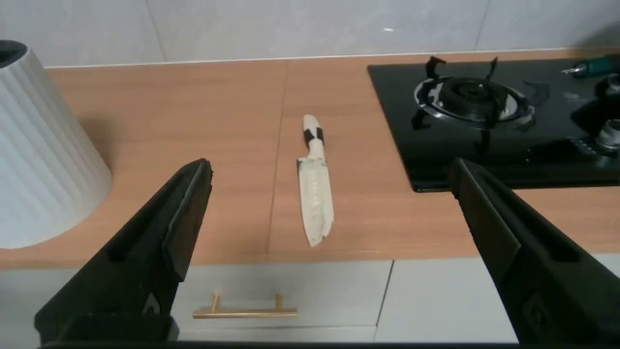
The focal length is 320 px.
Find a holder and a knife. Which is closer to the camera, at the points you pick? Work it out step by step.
Holder: pixel (39, 145), depth ≈ 34.9 cm
Knife: pixel (315, 184), depth ≈ 40.9 cm
Depths: 34.9 < 40.9
Answer: holder
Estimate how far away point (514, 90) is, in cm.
57.6
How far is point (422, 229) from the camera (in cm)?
36.8
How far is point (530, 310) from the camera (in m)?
0.08
